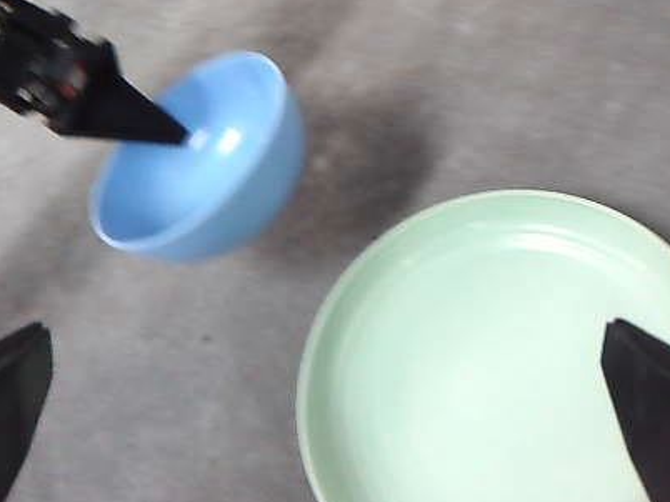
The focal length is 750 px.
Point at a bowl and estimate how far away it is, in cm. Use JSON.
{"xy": [159, 207], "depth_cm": 47.2}
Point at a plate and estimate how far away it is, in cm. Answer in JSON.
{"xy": [459, 434], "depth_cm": 35.9}
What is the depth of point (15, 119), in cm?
68.8
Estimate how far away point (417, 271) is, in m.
0.406
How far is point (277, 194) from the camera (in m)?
0.396
